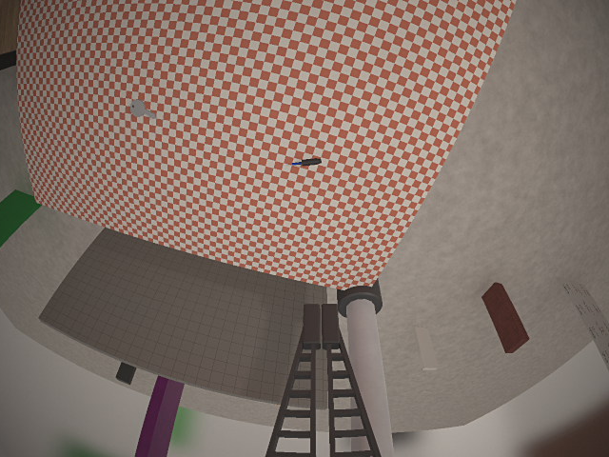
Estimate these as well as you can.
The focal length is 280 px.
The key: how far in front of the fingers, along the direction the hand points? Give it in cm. 27.2 centimeters
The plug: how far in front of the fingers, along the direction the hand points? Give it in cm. 26.3 centimeters
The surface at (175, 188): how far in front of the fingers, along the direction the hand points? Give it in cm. 27.6 centimeters
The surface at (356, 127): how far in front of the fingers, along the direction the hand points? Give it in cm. 27.0 centimeters
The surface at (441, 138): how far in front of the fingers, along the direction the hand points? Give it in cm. 26.7 centimeters
